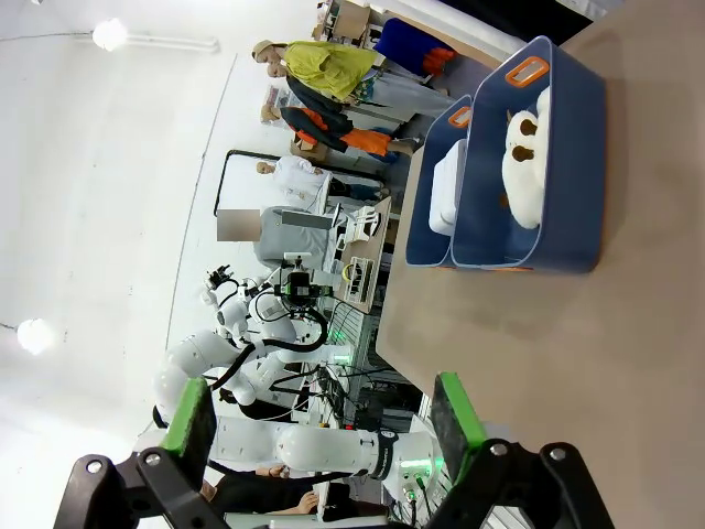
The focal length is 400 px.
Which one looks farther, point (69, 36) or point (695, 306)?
point (69, 36)

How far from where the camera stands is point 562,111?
35.0 centimetres

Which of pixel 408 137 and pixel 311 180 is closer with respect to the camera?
pixel 408 137

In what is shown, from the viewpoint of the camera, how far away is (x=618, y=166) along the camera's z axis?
356 millimetres

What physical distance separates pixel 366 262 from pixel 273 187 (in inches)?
125.85

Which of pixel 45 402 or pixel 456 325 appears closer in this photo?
pixel 456 325

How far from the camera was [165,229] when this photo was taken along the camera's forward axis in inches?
173.54

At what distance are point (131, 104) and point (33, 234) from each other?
2072 millimetres

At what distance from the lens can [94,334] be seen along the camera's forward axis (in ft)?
13.320

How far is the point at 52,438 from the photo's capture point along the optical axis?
3745 millimetres

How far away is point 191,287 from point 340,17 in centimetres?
380.7

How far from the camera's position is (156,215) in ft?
14.349

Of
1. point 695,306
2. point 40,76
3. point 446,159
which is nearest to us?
point 695,306

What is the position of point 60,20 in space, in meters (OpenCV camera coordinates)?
(-3.863, -3.312, 3.411)

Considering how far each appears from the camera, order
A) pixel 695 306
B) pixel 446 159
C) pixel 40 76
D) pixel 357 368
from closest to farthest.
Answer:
pixel 695 306
pixel 446 159
pixel 357 368
pixel 40 76

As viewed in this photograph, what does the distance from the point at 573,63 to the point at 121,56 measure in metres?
5.731

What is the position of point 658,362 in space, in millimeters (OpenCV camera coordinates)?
(267, 79, 270)

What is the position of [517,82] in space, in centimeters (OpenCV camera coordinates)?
(22.9, -26.6, 48.1)

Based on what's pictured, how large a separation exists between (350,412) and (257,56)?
8.000 feet

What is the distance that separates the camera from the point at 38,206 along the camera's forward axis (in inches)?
149.70

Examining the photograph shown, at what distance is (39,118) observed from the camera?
375.6 centimetres

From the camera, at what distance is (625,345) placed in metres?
0.314

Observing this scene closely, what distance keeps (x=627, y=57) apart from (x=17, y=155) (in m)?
5.854
